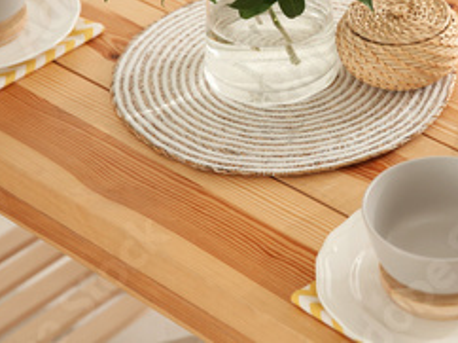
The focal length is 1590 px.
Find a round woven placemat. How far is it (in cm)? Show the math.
Pixel: (256, 129)
Edges: (112, 88), (422, 129)
Size in pixels = √((422 − 112)² + (129 − 88)²) = 313 px
Actual size ≈ 34.9 cm
Depth = focal length × actual size ÷ size in pixels = 1590 × 34.9 ÷ 313 = 177.3 cm
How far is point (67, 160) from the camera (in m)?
1.72
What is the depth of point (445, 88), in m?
1.82
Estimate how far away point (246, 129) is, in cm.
175.8
